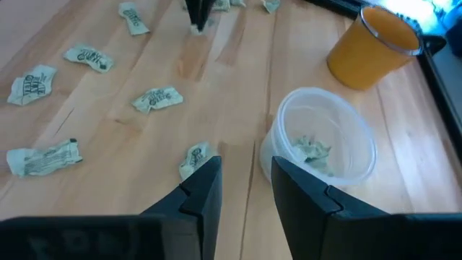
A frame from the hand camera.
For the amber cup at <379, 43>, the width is 3.8 in.
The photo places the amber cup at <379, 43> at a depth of 13.1 in.
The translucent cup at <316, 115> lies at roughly 10.8 in from the camera.
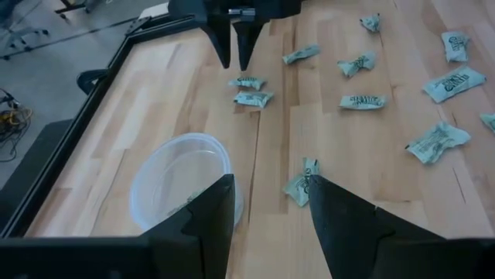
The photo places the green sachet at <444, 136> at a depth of 10.3 in.
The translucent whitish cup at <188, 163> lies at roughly 11.1 in from the camera.
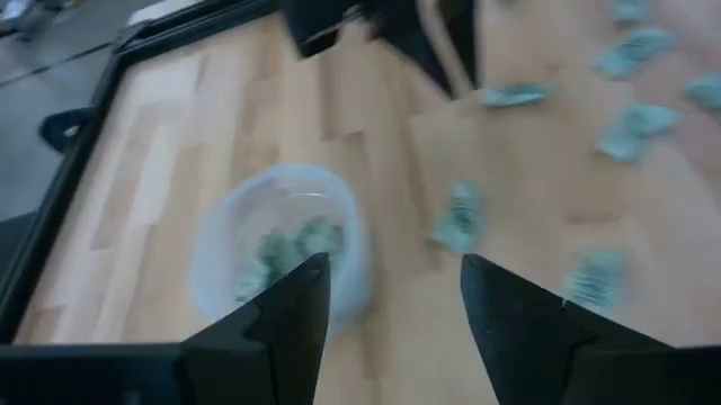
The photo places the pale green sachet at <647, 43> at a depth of 11.8 in.
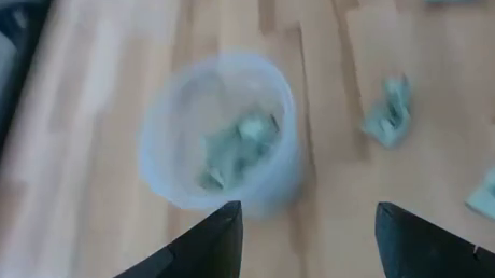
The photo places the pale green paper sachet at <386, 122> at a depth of 10.4 in.
